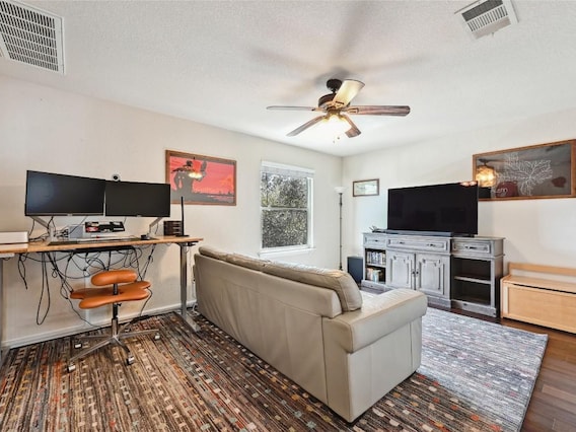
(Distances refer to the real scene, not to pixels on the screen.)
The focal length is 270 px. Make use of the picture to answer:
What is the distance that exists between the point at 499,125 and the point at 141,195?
15.3 feet

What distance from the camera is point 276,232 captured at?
15.4 feet

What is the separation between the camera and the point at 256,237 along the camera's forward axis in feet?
14.0

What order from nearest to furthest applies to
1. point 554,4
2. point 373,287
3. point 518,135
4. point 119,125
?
point 554,4 < point 119,125 < point 518,135 < point 373,287

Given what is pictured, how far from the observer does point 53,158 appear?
267 centimetres

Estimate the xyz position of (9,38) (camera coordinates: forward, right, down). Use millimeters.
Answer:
(1889, -1978, -1263)

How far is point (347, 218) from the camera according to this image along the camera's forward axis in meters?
5.63

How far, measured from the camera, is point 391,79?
2.53m

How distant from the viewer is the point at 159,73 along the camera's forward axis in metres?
2.41

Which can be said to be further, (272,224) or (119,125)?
(272,224)

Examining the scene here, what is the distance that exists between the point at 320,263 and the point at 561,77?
403 centimetres

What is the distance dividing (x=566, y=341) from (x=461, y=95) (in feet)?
8.72

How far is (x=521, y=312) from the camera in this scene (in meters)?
3.16

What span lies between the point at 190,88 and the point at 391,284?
12.8 feet

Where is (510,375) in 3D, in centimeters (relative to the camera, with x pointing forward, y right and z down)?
(209, 169, 122)

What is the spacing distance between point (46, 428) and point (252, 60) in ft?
9.20

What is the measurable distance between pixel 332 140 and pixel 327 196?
128 cm

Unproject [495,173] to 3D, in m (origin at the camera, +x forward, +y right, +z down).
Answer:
(3.80, 2.87, -0.58)

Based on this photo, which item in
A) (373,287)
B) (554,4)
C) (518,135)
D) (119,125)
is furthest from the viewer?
(373,287)

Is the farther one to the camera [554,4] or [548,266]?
[548,266]

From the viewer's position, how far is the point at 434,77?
2499mm

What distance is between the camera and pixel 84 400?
1.76 meters
